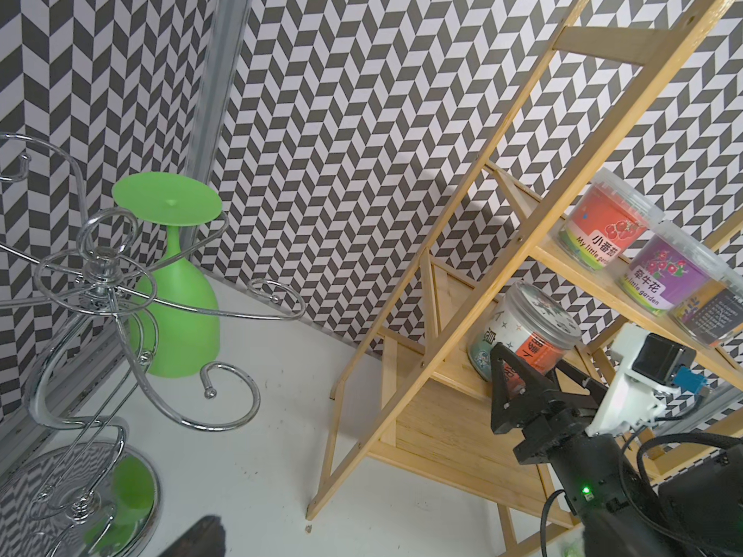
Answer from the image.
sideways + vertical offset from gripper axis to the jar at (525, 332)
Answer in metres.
Move the gripper 0.132 metres to the right and 0.084 metres down.
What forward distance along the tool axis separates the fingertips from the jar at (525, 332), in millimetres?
245 millimetres from the fingertips.
